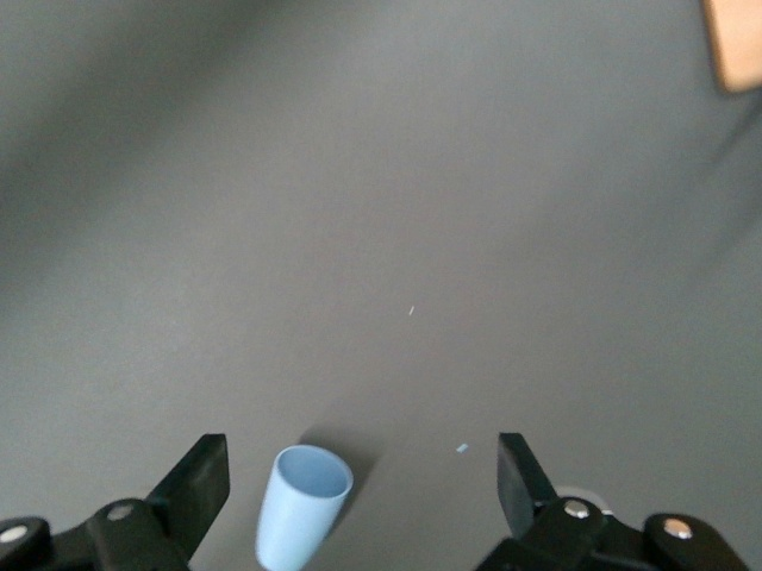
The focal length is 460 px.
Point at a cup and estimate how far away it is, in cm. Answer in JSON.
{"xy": [303, 506], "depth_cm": 42.5}
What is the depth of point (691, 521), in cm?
9.7
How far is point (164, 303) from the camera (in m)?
0.47
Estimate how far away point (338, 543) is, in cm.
50.6
